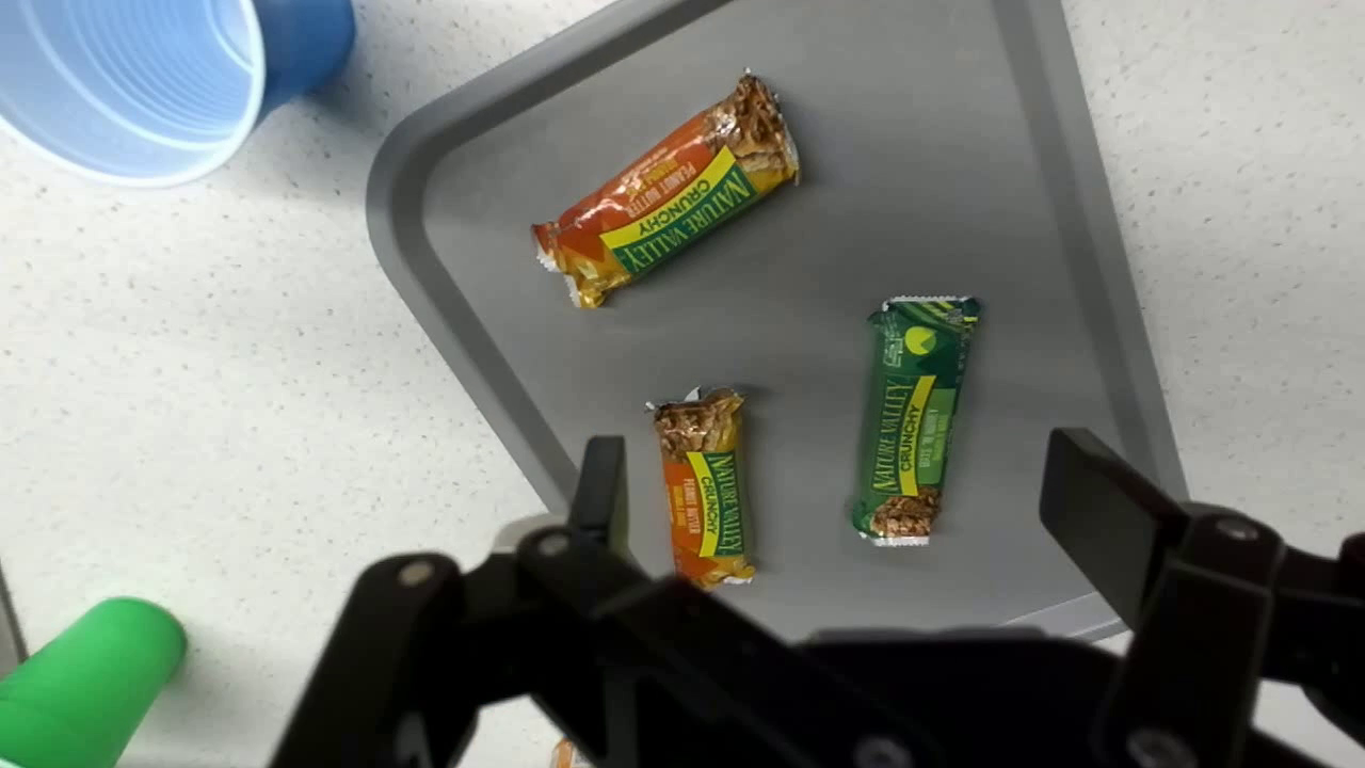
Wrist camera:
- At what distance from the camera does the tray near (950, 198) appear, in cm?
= 35.3
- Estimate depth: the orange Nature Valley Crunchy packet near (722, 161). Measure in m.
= 0.323
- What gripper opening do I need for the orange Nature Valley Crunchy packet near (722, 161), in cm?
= 4.1
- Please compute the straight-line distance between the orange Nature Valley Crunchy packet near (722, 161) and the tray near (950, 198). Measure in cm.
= 10.9
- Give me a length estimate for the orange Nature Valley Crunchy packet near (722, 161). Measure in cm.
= 11.6
